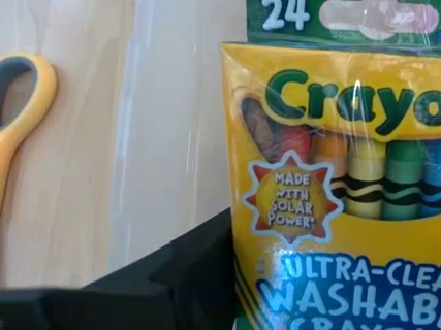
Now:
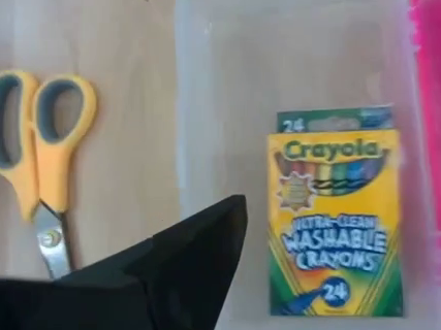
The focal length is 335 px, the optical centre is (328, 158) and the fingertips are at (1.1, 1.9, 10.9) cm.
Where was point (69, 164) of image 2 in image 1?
[10, 161]
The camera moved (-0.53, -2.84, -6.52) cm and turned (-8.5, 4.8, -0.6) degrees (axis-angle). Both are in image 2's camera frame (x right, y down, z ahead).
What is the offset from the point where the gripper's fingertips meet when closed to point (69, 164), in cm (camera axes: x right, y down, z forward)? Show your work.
Match in image 1: (10, 161)
Lens distortion: small
Without the rotation = (10, 161) rotated by (8.5, -4.8, 0.6) degrees = (-52, 105)
Parallax in x = -52 - 69 = -121 px
Pixels from centre = -52 - 328 = -380 px
Depth = (focal length × move right - pixels from centre × move ahead) / parallax = (335 × (-0.53) - (-380) × (-6.52)) / (-121) = (-177.55 - 2477.6) / (-121) = -2655.15 / (-121) = 21.9 cm
Right of the camera ≈ -17.2 cm
Down from the camera ≈ 0.4 cm
From the fingertips = (right, down, depth) - fingertips = (-17.2, 0.4, 21.9) - (1.1, 1.9, 10.9) = (-18.3, -1.5, 11.0) cm
Between the fingers? no
